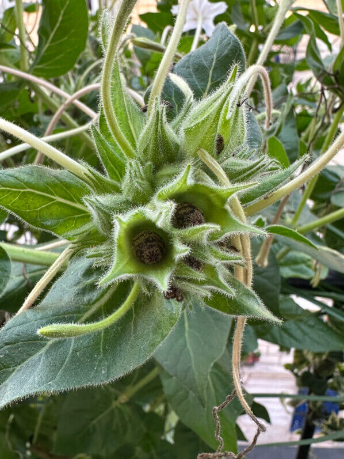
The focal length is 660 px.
From one end to the other, the trichome-covered sepal at <207, 204> is roughly 1.7 centimetres.
Relative to the camera, the dark brown seed at <148, 247> sits at a depth of 10.9 centimetres.
Edge to edge, the curving stem at <239, 275> spans 0.2 centimetres.
The distance between the lens and the trichome-covered sepal at <207, 204> is 11.1 centimetres.
